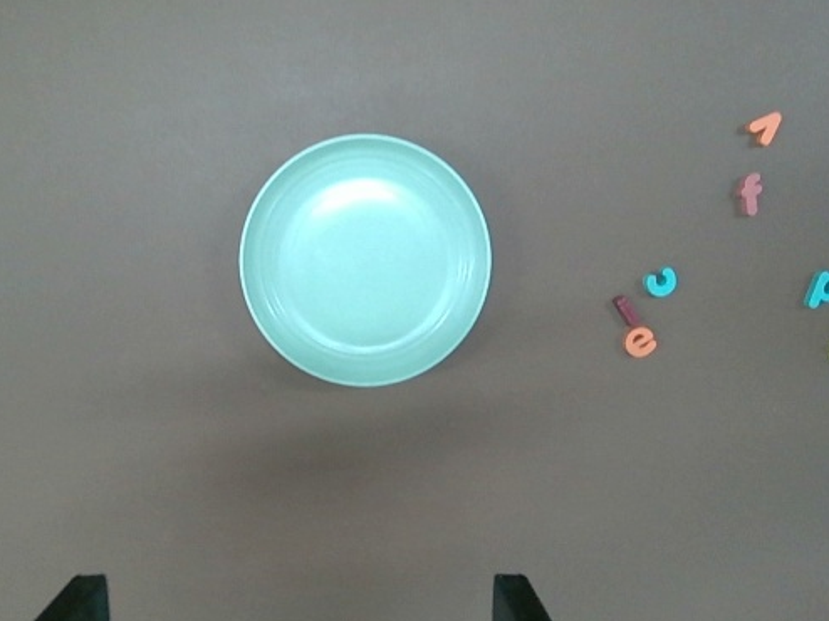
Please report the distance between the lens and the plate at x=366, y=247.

53 cm.

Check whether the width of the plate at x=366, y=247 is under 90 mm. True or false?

False.

